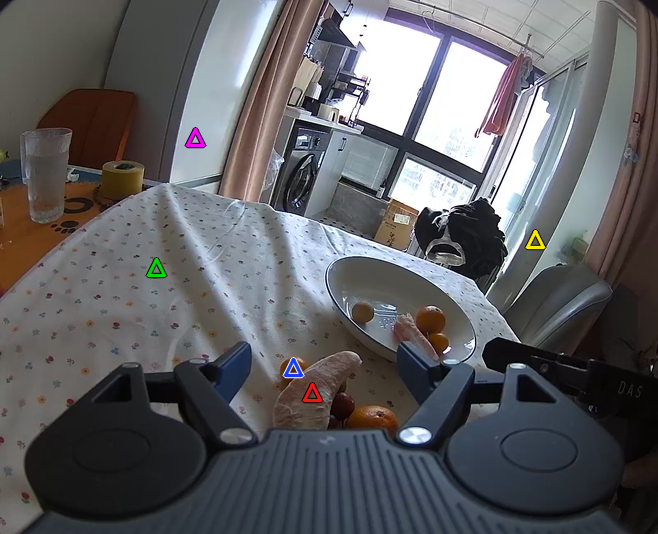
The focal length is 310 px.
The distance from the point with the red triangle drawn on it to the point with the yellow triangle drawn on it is 136.5 cm.
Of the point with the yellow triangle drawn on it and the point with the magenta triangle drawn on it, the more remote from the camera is the point with the yellow triangle drawn on it.
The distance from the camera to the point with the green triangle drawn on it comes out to 31.0 cm.
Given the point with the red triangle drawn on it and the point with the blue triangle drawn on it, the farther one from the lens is the point with the blue triangle drawn on it.
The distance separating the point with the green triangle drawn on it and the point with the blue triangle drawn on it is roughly 19.7 cm.
